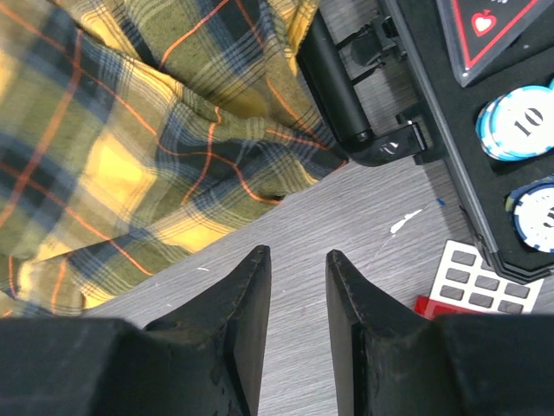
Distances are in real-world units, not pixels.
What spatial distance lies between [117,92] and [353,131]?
0.169 metres

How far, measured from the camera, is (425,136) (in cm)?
21.6

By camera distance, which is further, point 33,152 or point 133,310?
point 133,310

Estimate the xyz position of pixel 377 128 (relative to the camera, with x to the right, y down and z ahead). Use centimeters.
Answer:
(7.2, -5.6, 26.2)

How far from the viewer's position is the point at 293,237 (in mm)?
293

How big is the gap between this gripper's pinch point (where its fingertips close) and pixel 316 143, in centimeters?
9.5

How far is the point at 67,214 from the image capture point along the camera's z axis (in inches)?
12.13

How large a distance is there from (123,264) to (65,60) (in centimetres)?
16.0

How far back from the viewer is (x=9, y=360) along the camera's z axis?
0.111 ft

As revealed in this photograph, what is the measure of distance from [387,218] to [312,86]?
0.358ft

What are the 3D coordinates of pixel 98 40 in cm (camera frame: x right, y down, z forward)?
(-12.8, -12.1, 28.0)

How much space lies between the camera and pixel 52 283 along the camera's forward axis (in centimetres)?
32.0

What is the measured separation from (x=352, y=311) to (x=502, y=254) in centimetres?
17.3

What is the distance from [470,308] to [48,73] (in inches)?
14.41

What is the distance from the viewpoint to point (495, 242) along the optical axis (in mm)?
210

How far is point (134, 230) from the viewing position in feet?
0.969

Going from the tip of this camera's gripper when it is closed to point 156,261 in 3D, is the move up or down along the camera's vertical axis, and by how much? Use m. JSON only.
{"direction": "down", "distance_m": 0.023}

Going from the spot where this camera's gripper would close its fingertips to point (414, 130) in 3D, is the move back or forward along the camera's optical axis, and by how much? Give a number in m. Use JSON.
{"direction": "forward", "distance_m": 0.067}

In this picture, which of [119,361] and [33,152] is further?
[33,152]

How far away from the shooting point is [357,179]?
0.895ft

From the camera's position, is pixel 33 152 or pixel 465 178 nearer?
pixel 465 178

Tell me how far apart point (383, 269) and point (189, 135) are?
17.0 centimetres

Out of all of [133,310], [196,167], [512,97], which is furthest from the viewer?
[133,310]

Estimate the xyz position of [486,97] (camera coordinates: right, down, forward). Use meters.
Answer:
(0.115, -0.061, 0.197)

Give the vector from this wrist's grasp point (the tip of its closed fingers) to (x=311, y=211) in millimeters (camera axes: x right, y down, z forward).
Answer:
(18, -17, 137)

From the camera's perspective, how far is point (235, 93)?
0.787 ft

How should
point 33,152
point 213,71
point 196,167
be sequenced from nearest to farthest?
point 213,71
point 196,167
point 33,152
